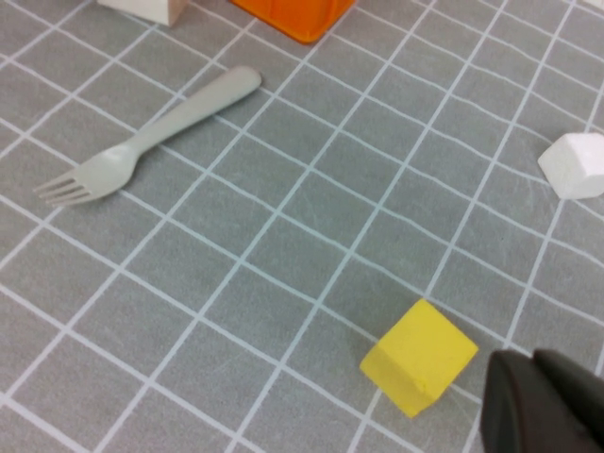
Can you tell me which is farther away, pixel (329, 399) or pixel (60, 155)?

pixel (60, 155)

Not the pixel distance, the real one: how far is the yellow cube at (417, 357) from pixel (91, 360) in cm? A rough figure will do. Digits only.

14

Please report the distance between the lens and the yellow cube at (417, 357). I need it in cm. A rough figure will do. Digits only.

25

Compare the depth of pixel (86, 361) and pixel (335, 265). Which is farther?

pixel (335, 265)

Need to know if pixel (91, 360) is further from the camera than pixel (504, 41). True or false?

false

